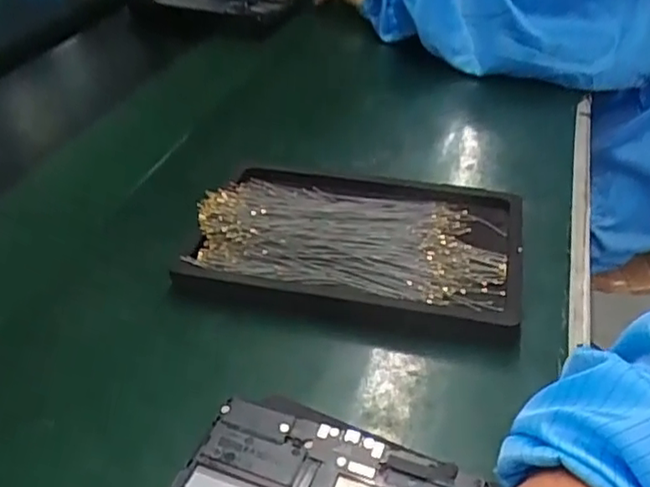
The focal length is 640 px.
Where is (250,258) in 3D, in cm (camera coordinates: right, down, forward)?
(-5.5, 1.1, 47.5)

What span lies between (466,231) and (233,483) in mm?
263

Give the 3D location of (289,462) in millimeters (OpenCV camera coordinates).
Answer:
(-18, 112, 327)

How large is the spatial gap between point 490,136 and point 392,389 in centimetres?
35.7

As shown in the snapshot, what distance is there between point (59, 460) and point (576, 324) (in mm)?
337

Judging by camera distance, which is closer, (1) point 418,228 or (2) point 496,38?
(1) point 418,228

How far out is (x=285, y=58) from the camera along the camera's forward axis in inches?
30.19

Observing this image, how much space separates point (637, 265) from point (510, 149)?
389 millimetres

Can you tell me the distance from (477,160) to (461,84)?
0.408 feet

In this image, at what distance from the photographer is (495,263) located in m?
0.463

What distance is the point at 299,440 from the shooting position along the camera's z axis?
33.9cm

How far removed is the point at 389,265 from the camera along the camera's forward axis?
0.455 metres

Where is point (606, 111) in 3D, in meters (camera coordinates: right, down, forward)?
(0.309, -0.145, 0.691)

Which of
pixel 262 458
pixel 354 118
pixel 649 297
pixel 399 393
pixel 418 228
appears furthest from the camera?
pixel 649 297

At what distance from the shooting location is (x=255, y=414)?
13.79 inches

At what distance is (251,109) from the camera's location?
1.069 m

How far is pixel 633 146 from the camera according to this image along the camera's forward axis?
0.733 m

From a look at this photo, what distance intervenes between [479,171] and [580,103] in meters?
0.149

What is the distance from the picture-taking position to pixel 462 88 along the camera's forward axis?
0.689 meters

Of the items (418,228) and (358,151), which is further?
(358,151)

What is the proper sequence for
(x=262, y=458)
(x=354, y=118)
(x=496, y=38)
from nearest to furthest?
1. (x=262, y=458)
2. (x=496, y=38)
3. (x=354, y=118)

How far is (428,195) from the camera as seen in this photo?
52.7 centimetres
